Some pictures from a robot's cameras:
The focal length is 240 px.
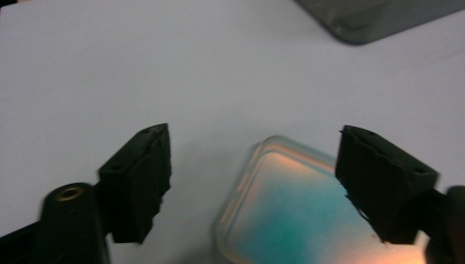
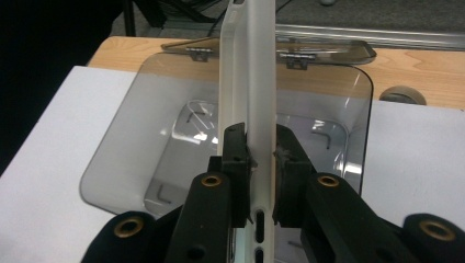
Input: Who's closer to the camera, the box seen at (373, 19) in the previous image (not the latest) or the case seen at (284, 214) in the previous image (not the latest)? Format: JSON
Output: {"result": "case"}
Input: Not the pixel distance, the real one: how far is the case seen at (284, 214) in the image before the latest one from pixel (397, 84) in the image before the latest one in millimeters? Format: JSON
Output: {"result_mm": 137}
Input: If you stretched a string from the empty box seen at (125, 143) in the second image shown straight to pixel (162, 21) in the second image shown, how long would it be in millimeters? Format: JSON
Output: {"result_mm": 1436}
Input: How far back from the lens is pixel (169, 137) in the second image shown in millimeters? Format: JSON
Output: {"result_mm": 333}
